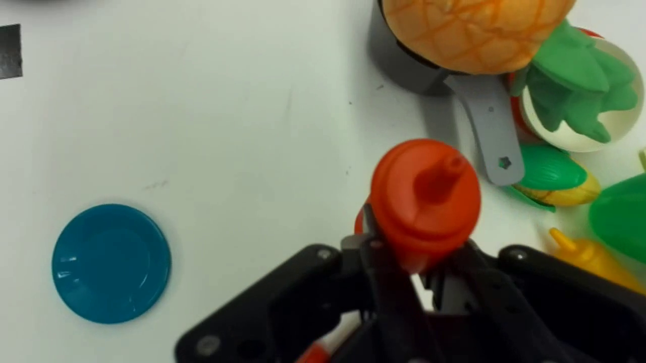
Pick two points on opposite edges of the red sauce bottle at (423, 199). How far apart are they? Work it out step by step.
Physical size ~ 3.5 cm
Edge pixels: (378, 225), (474, 172)
Apparent size = sqrt((474 - 378)**2 + (225 - 172)**2) = 110 px
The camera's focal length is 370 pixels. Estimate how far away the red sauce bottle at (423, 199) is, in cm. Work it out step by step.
Depth = focal length * physical size / apparent size = 370 * 3.5 / 110 = 11.8 cm
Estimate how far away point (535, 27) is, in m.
0.176
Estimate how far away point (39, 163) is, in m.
0.322
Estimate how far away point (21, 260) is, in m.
0.320
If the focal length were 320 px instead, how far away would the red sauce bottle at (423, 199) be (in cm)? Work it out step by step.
Depth = focal length * physical size / apparent size = 320 * 3.5 / 110 = 10.2 cm
